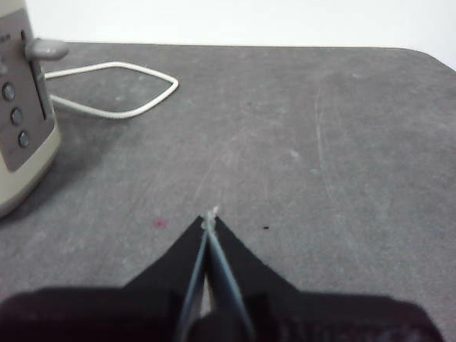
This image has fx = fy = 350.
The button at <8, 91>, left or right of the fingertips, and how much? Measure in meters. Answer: left 0.151
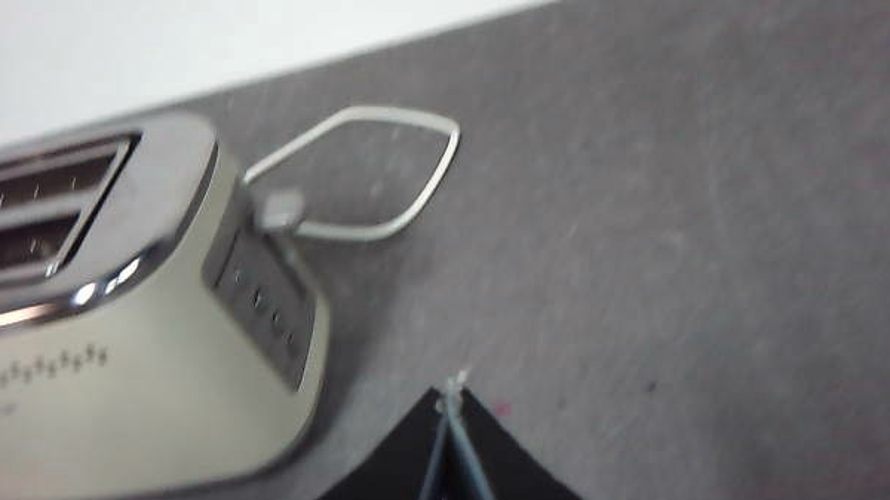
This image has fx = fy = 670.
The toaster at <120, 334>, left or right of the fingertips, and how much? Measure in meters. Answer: left 0.149
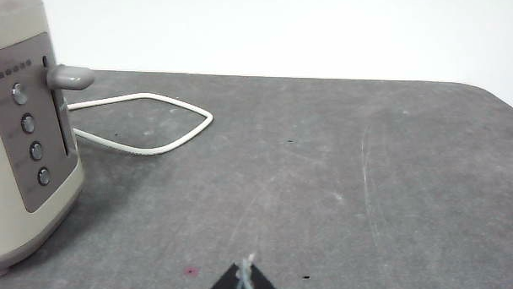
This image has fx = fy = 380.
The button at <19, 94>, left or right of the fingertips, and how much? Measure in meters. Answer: left 0.148
